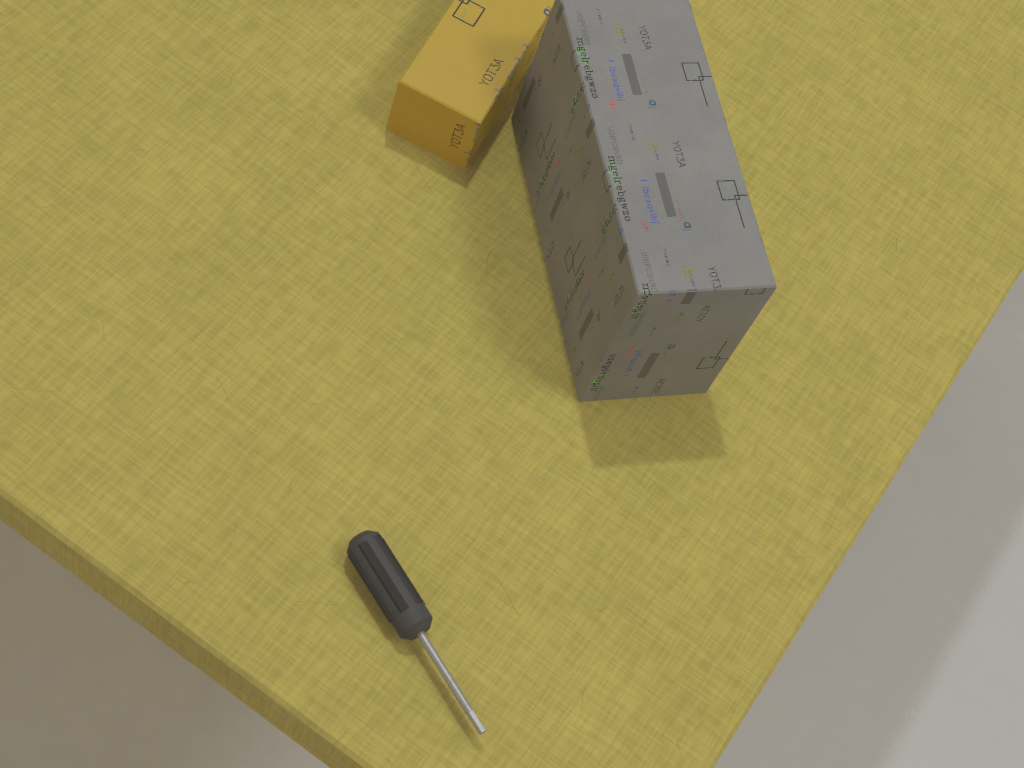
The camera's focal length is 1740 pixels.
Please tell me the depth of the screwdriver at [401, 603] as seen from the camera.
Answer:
0.722m
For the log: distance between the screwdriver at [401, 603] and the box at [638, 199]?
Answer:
0.200m
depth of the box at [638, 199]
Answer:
0.751m
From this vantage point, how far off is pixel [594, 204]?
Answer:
0.771m
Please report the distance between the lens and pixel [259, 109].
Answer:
0.849m
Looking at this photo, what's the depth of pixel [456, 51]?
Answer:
0.844m
